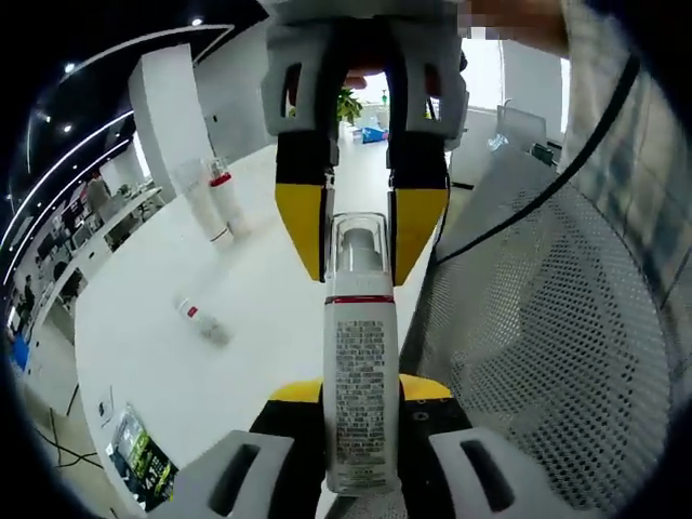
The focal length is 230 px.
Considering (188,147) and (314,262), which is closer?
(314,262)

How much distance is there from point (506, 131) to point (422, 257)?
178.2cm

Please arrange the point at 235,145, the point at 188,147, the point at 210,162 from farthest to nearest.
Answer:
the point at 235,145 → the point at 188,147 → the point at 210,162

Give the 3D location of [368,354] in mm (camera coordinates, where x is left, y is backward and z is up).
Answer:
(-4, -77, -29)

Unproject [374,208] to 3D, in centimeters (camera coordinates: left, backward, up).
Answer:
(-3.4, -41.3, 12.1)

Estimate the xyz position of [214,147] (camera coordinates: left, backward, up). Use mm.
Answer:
(2222, -2667, 1966)

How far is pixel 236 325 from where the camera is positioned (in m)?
0.248

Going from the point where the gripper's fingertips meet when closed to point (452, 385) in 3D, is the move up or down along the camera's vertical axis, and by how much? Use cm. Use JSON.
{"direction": "down", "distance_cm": 5.0}

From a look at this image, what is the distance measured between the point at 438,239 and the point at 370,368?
30.5 cm

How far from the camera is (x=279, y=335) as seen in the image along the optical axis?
23.4 centimetres

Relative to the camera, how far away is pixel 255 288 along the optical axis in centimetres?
29.3

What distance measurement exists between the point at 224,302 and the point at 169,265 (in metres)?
0.252

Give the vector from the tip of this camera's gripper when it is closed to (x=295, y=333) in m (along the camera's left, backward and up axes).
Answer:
(0.063, -0.110, -0.015)

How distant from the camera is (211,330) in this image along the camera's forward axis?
8.48 inches

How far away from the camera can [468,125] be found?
1653mm

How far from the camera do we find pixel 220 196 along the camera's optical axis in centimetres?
32.5

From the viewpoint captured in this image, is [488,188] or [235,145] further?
[235,145]

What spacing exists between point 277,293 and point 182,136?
2.820 m

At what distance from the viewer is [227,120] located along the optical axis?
2.337 m

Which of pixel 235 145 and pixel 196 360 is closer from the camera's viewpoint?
pixel 196 360

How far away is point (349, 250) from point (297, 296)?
19.3cm

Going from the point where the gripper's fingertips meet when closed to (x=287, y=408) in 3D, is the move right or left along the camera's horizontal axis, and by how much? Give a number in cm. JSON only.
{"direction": "left", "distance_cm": 2.4}

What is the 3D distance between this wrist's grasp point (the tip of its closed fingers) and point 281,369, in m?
0.117

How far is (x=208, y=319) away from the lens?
0.737ft

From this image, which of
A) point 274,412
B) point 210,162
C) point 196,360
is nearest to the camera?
point 274,412

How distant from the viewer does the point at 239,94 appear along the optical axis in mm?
2045

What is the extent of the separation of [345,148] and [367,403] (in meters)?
0.944
